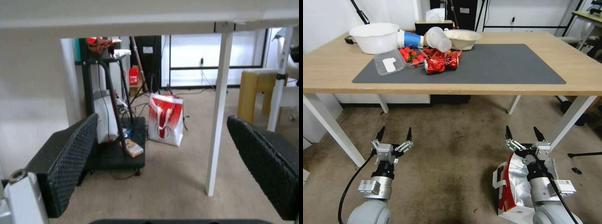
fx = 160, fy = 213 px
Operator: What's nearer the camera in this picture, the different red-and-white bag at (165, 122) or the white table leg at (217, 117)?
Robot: the white table leg
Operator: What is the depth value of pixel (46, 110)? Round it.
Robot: roughly 35 inches
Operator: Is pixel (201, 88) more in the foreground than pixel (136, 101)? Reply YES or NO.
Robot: NO
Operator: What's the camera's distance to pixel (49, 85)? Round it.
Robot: roughly 34 inches
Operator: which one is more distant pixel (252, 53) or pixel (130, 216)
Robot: pixel (252, 53)
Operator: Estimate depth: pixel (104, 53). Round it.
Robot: roughly 39 inches
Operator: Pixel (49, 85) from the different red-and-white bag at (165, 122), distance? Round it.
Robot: roughly 34 inches
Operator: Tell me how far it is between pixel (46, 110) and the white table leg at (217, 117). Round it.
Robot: roughly 37 inches
